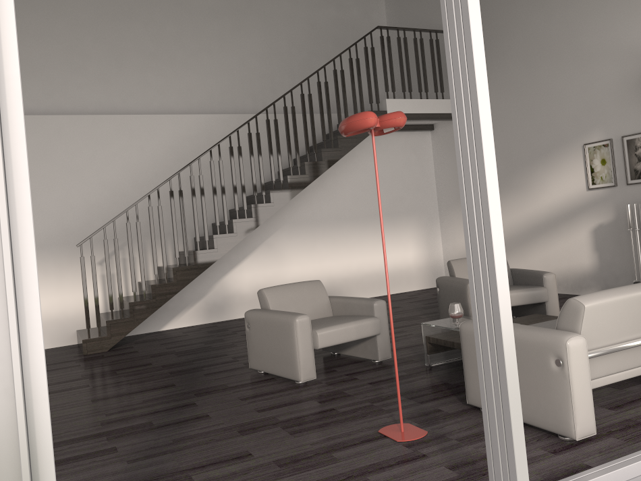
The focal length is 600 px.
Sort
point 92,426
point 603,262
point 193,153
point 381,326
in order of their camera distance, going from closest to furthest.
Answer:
point 92,426 → point 381,326 → point 603,262 → point 193,153

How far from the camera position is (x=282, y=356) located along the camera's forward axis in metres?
4.77

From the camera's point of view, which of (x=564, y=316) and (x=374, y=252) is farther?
(x=374, y=252)

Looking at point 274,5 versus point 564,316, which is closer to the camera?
point 564,316

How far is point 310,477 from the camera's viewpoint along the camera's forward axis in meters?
2.91

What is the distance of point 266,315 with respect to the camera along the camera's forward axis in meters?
4.95

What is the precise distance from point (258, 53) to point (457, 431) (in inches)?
320

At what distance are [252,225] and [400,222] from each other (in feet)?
10.2

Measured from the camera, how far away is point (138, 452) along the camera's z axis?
350 cm

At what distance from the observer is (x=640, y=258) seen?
662 centimetres

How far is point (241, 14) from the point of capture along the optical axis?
9.93 m

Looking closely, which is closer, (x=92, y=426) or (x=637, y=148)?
(x=92, y=426)

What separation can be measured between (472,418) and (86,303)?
16.2 feet

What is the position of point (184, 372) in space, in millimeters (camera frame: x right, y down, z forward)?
(-1245, 1203, 5511)

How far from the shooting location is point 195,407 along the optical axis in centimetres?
430

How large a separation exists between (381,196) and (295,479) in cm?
729

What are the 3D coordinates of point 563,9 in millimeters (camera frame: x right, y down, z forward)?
(3117, -2957, 7587)

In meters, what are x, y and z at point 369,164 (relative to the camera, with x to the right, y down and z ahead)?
(0.80, -1.25, 9.77)

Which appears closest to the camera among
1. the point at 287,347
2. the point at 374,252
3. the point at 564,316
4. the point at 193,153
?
the point at 564,316

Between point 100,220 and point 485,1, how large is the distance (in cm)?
638

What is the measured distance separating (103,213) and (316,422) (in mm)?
5335

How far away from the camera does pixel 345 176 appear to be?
9.57 m

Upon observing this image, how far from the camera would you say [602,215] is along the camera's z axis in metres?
7.41
